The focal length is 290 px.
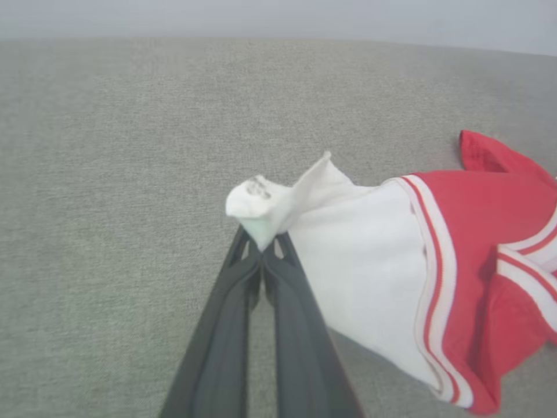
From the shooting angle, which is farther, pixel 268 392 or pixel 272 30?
pixel 272 30

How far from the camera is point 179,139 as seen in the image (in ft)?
0.761

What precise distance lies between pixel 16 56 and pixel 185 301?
1.030 ft

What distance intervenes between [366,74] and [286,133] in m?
0.138

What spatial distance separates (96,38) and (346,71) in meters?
0.277

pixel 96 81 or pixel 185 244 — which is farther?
pixel 96 81

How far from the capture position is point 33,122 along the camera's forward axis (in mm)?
226

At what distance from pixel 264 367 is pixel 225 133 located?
0.583 ft

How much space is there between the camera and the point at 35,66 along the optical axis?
26.4 cm

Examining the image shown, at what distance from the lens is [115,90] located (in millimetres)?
254

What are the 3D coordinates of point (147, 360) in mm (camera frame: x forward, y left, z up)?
(161, 75, -87)

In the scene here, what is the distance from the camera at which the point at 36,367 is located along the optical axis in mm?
153

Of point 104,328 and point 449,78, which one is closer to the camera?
point 104,328

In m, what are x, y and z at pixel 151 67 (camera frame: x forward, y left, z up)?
(0.276, 0.127, 0.142)

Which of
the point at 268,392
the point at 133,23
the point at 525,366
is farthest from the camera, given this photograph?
the point at 133,23

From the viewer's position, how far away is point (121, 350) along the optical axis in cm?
16.2

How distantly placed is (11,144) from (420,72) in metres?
0.410

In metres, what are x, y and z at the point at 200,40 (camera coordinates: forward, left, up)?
(0.313, 0.089, 0.191)

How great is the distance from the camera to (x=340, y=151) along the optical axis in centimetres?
24.6

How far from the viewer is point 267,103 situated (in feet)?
0.871

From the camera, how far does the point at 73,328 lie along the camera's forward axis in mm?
163

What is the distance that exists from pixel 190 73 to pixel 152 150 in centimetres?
10.3

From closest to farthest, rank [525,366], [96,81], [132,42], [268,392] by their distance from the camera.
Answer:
1. [268,392]
2. [525,366]
3. [96,81]
4. [132,42]
